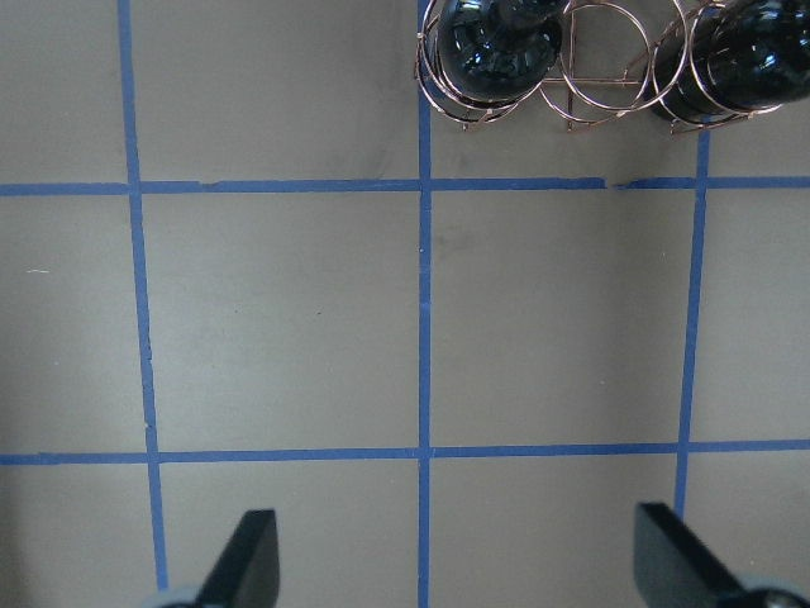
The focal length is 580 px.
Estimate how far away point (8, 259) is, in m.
0.50
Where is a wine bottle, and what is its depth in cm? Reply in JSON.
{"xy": [499, 44], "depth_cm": 30.7}
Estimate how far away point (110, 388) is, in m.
0.52
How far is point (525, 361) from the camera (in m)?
0.52
